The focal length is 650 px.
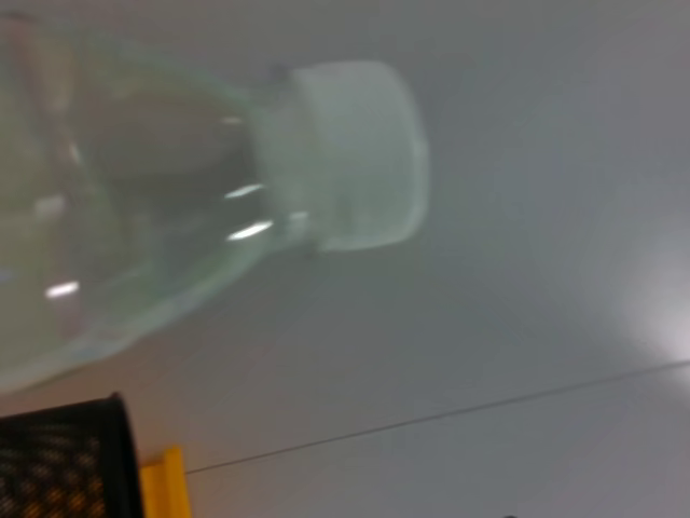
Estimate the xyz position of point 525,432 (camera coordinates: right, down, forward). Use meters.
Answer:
(0.180, 0.163, 0.633)

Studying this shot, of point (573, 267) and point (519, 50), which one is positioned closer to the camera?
point (519, 50)

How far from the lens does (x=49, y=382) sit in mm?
428

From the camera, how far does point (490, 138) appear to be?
1.405 feet

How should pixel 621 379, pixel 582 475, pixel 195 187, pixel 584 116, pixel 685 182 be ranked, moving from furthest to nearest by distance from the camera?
pixel 582 475
pixel 621 379
pixel 685 182
pixel 584 116
pixel 195 187

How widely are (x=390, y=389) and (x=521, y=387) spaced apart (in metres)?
0.13

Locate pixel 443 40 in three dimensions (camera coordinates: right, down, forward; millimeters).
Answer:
(61, -128, 381)

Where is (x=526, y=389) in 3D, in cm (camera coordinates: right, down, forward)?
(17.0, 11.4, 59.4)

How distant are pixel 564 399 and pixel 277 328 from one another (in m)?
0.31

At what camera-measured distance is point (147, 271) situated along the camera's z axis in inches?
15.80

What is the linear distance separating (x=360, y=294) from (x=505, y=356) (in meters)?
0.17

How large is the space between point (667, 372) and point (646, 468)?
156mm

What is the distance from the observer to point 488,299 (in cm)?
51.2

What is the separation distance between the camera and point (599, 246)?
20.45 inches

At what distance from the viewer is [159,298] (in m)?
0.41

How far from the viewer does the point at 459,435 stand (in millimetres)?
602

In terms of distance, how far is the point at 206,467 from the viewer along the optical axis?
1.714 ft

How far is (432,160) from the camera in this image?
0.42m

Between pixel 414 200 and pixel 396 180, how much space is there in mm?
21

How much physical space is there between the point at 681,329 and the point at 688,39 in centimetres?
29.3

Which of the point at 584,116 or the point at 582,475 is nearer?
the point at 584,116

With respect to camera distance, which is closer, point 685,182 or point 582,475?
point 685,182

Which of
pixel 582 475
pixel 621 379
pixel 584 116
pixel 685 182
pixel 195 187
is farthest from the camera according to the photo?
pixel 582 475
